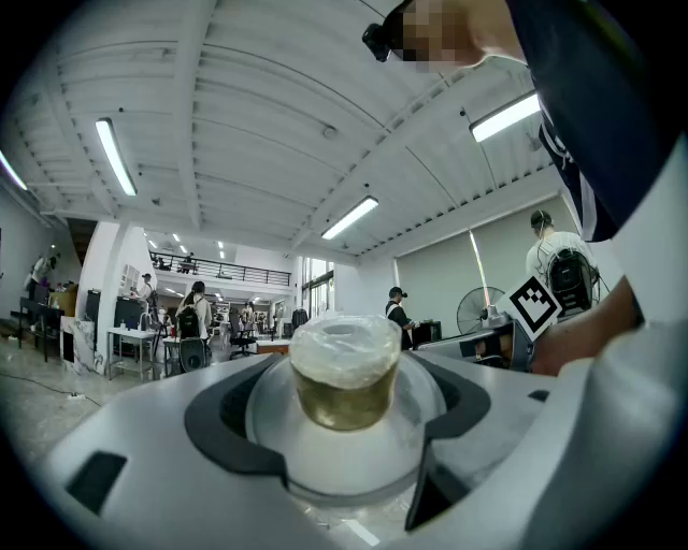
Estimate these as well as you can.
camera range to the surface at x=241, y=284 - 4.78 m
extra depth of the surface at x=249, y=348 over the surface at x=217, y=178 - 1.74 m
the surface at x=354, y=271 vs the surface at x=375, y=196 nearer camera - The surface at x=375, y=196
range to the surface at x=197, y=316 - 1.71 m
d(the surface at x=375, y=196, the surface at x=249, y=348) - 4.26 m
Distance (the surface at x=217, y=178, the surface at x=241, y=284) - 3.83 m
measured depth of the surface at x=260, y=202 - 2.32 m
